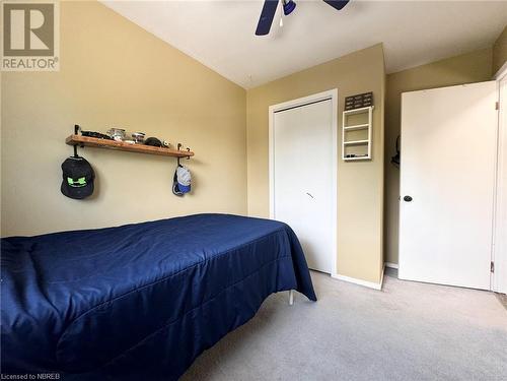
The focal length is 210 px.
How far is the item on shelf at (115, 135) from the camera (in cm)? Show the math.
Edge pixels: (107, 133), (126, 133)
Real span ≈ 14.7 cm
Span in pixels = 126 - 107 = 19 px
Distance = focal length * real span / span in pixels = 210 * 14.7 / 19 = 162.5 cm
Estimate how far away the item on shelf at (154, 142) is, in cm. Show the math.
Edge pixels: (143, 141), (162, 144)
Real span ≈ 17.3 cm
Span in pixels = sqrt((162 - 143)^2 + (144 - 141)^2) = 19 px
Distance = focal length * real span / span in pixels = 210 * 17.3 / 19 = 191.2 cm
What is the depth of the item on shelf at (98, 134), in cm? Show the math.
Edge pixels: (80, 132), (111, 137)
Real span ≈ 22.9 cm
Span in pixels = sqrt((111 - 80)^2 + (137 - 132)^2) = 31 px
Distance = focal length * real span / span in pixels = 210 * 22.9 / 31 = 155.1 cm
